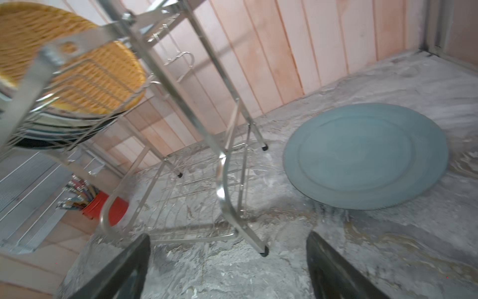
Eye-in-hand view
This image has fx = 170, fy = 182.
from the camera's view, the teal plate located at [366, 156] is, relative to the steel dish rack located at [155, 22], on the right.
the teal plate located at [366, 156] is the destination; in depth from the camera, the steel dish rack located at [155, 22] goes farther
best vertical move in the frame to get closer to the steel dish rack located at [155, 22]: up
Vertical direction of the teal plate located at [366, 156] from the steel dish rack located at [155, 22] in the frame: down
